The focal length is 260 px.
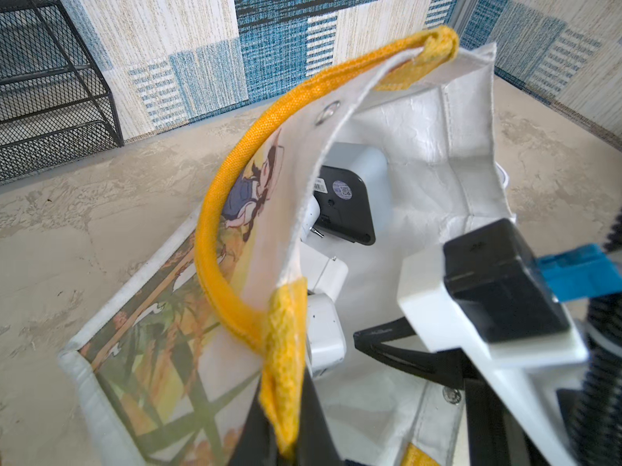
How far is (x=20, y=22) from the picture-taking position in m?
0.287

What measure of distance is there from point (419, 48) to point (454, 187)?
176 mm

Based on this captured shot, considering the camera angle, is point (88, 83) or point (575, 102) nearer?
point (88, 83)

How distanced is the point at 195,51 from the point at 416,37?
45.4cm

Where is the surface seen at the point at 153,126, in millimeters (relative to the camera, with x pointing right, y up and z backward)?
(-298, 189, -466)

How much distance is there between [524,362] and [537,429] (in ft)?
0.105

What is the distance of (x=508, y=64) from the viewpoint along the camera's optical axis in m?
0.659

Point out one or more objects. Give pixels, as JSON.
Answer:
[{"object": "yellow strap handle", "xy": [211, 225]}]

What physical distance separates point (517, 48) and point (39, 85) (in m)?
0.933

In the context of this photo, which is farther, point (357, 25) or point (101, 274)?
point (357, 25)

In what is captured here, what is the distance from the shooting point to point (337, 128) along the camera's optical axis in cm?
9.0

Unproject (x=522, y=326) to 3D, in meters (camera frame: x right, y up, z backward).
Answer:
(0.071, -0.029, -0.095)

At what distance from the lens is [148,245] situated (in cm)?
35.0

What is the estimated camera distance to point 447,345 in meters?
0.106

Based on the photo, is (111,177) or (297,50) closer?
(111,177)

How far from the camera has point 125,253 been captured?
1.121 feet

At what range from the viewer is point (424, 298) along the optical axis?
10.6 cm

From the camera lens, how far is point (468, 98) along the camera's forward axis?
0.176 m
